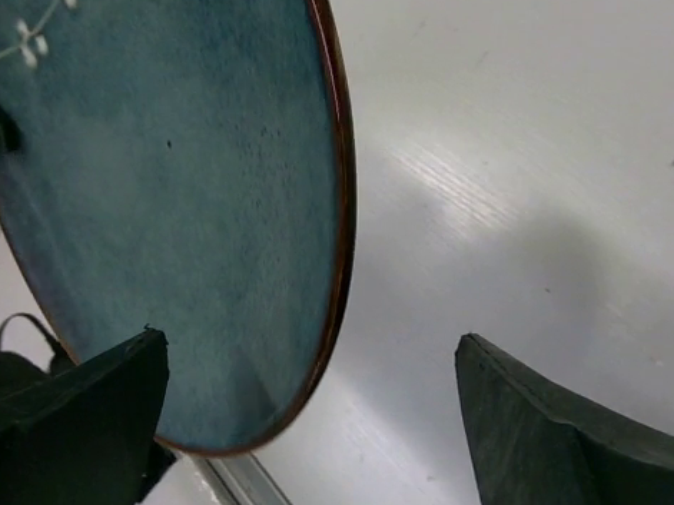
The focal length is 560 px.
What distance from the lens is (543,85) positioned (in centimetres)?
42.1

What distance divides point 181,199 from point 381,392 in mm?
310

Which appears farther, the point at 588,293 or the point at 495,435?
the point at 588,293

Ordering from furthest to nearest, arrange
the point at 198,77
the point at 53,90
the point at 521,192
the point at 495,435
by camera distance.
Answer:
the point at 521,192
the point at 53,90
the point at 198,77
the point at 495,435

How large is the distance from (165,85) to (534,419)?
0.135 metres

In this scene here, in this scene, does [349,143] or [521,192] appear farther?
[521,192]

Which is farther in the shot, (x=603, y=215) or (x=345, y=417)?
(x=345, y=417)

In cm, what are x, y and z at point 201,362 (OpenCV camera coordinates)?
(-4.4, 3.5, 17.9)

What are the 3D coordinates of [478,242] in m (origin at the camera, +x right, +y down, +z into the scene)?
(0.107, -0.007, 0.426)

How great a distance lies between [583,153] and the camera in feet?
1.316

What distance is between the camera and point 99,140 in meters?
0.199

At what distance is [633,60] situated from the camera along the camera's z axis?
395 mm

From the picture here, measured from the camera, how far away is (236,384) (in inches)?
6.51

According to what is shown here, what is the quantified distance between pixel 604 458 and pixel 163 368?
0.107 m

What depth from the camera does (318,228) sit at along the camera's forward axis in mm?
125

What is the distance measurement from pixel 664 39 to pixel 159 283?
14.93 inches

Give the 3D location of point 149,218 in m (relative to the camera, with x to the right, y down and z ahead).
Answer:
(-0.063, -0.012, 0.190)

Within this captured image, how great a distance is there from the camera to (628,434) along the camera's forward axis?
0.262 feet

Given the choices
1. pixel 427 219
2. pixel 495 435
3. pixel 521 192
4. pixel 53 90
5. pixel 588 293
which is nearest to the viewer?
pixel 495 435

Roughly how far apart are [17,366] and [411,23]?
1.471 ft

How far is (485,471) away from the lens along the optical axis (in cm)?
11.6

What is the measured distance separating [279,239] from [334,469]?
36.2 cm

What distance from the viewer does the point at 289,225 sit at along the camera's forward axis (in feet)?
0.443
